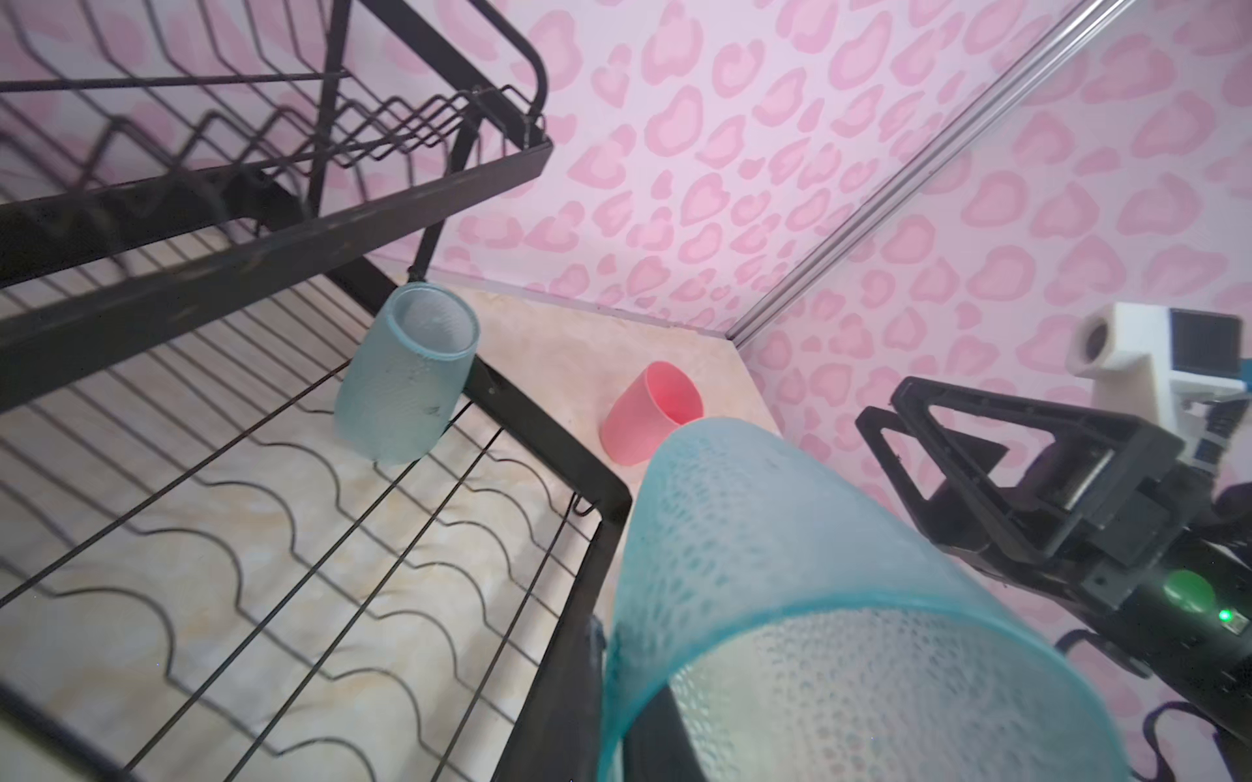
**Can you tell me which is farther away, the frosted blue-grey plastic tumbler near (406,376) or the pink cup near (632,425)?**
The pink cup.

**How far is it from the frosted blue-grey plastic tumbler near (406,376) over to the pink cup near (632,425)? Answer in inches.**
Approximately 9.6 inches.

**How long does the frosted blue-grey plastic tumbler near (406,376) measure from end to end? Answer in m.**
Approximately 0.129 meters.

